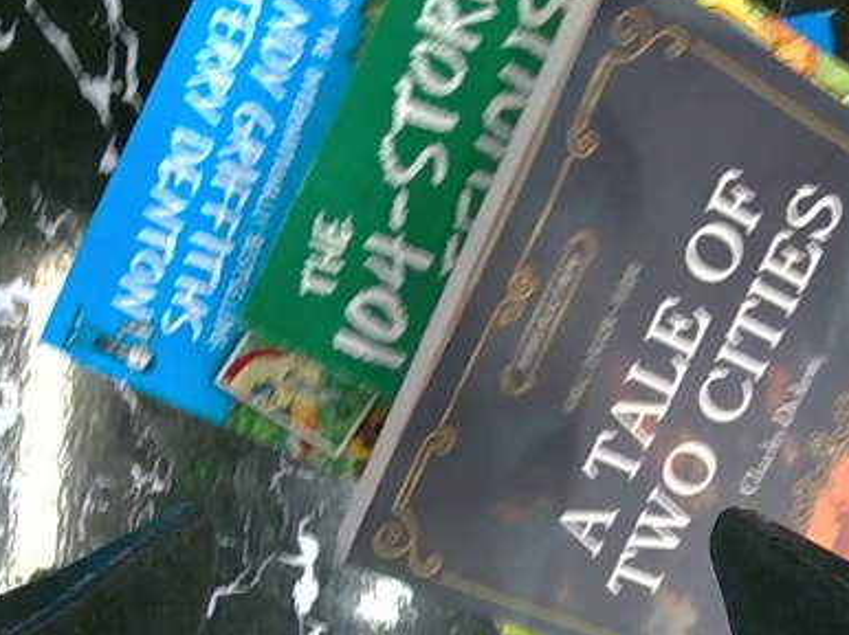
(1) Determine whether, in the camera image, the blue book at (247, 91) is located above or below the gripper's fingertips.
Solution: Above.
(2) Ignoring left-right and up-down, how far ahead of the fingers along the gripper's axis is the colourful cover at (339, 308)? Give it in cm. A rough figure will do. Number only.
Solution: 7
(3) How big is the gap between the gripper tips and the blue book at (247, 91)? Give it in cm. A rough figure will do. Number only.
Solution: 13
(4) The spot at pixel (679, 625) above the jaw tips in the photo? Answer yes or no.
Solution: No.
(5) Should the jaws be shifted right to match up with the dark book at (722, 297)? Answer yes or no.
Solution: Yes.
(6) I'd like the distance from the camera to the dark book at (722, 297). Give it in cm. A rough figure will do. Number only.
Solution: 20
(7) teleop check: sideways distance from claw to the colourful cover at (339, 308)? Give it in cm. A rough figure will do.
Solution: left by 3
